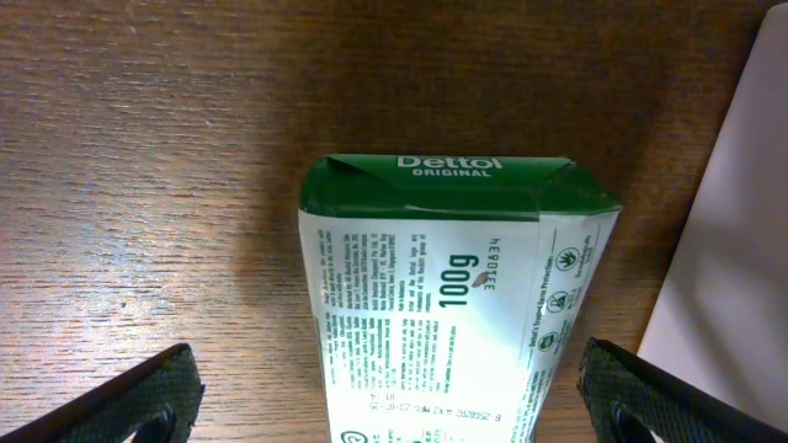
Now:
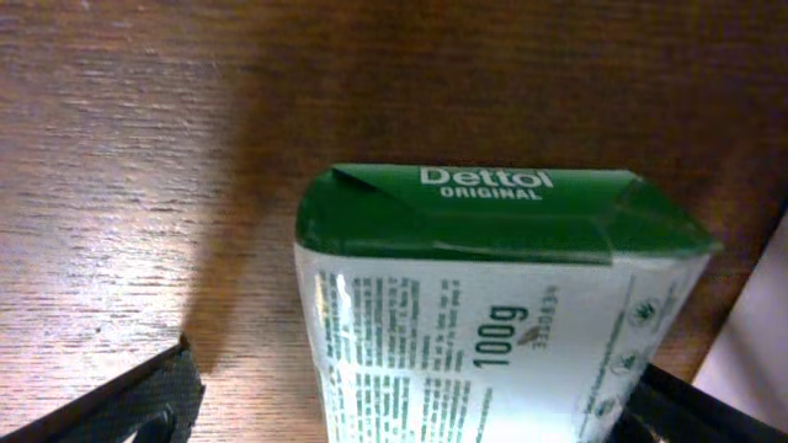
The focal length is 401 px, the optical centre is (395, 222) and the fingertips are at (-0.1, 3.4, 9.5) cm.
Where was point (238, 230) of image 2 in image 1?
[247, 213]
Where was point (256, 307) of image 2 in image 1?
[262, 281]
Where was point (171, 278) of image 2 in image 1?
[190, 256]
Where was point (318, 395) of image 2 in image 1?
[317, 348]
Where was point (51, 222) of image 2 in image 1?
[90, 207]
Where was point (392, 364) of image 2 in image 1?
[376, 307]
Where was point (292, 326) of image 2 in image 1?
[293, 299]
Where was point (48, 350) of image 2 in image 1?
[78, 324]
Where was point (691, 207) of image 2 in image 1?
[621, 188]
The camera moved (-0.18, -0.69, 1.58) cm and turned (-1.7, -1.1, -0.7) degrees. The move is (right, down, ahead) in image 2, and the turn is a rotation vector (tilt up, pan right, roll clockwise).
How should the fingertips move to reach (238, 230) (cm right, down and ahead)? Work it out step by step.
Same point in image 1: (247, 213)
Lens distortion: small
Without the rotation = (247, 213) rotated by (1.7, 1.1, 0.7) degrees = (256, 199)
Disparity in y = 199 - 230 = -31 px
Pixels from centre = 199 - 222 = -23 px
Depth = (focal length · move down - pixels from centre · move ahead) / disparity = (401 · (-0.69) - (-23) · 1.58) / (-31) = (-276.69 - (-36.34)) / (-31) = -240.35 / (-31) = 7.8 cm
Right of the camera = (x - centre x) · depth / focal length = (238 - 395) · 7.8 / 401 = -3.1 cm
Down from the camera = (y - centre y) · depth / focal length = (230 - 222) · 7.8 / 401 = 0.2 cm
Offset = (right, down, depth) - fingertips = (-3.1, 0.2, 7.8) - (-0.1, 3.4, 9.5) = (-3.0, -3.2, -1.7) cm
Between the fingers? no
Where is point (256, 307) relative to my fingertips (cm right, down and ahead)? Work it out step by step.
Same point in image 1: (262, 281)
Lens distortion: small
Without the rotation = (262, 281) rotated by (1.7, 1.1, 0.7) degrees = (270, 267)
Disparity in y = 267 - 307 = -40 px
Pixels from centre = 267 - 222 = 45 px
Depth = (focal length · move down - pixels from centre · move ahead) / disparity = (401 · (-0.69) - 45 · 1.58) / (-40) = (-276.69 - 71.1) / (-40) = -347.79 / (-40) = 8.7 cm
Right of the camera = (x - centre x) · depth / focal length = (256 - 395) · 8.7 / 401 = -3.0 cm
Down from the camera = (y - centre y) · depth / focal length = (307 - 222) · 8.7 / 401 = 1.8 cm
Offset = (right, down, depth) - fingertips = (-3.0, 1.8, 8.7) - (-0.1, 3.4, 9.5) = (-2.9, -1.6, -0.8) cm
Between the fingers? maybe
